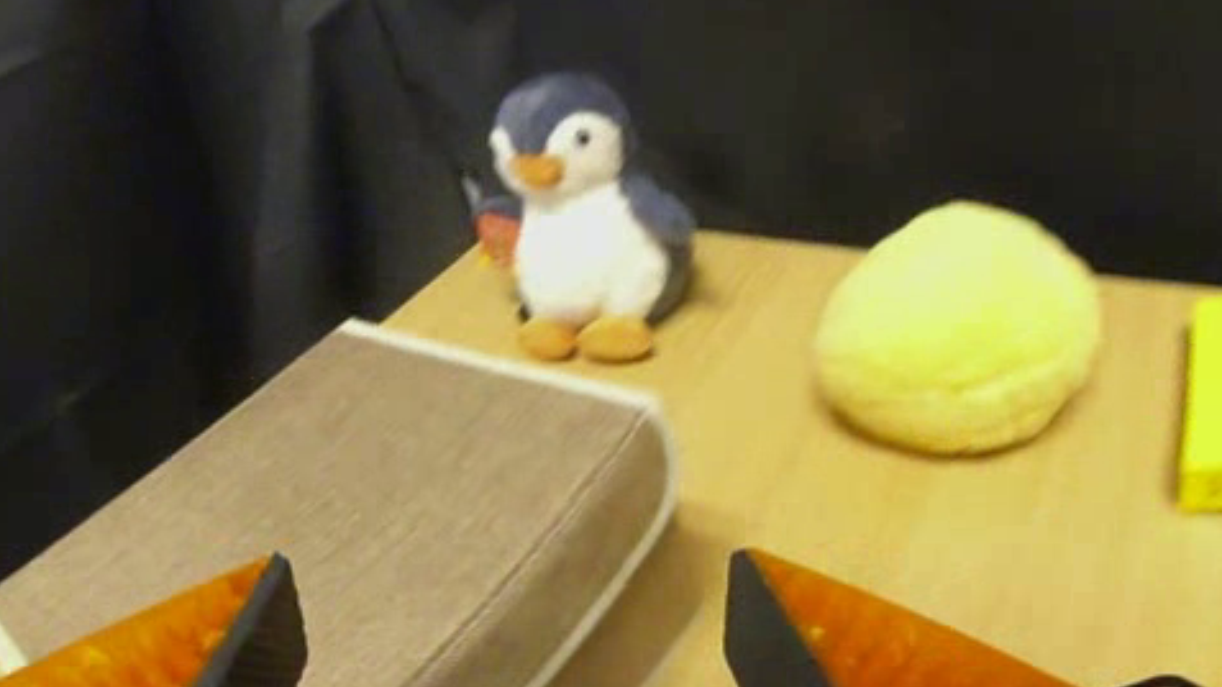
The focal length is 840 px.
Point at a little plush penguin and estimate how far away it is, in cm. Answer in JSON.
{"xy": [585, 221], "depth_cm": 64.7}
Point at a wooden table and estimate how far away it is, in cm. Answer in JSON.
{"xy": [1169, 606], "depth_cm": 29.0}
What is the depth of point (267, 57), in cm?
104.2
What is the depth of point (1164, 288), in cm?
49.1
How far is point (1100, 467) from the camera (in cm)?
39.3
